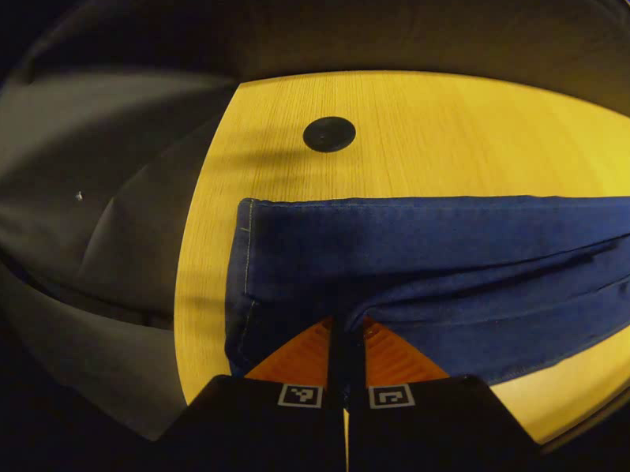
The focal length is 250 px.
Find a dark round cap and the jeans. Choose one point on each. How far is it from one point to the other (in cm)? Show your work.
Dark round cap: at (329, 133), depth ~ 23.7 cm
Jeans: at (445, 264), depth ~ 17.6 cm
Offset across the image ~ 16.0 cm
Depth offset = 23.7 - 17.6 = 6.1 cm
Total distance = sqrt(offset across the image**2 + depth offset**2) = sqrt(16.0**2 + 6.1**2) = 17.1 cm
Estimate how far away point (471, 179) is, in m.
0.21
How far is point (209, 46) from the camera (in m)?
0.19
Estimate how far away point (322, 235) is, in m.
0.19
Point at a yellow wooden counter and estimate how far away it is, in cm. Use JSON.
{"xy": [477, 130], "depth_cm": 23.4}
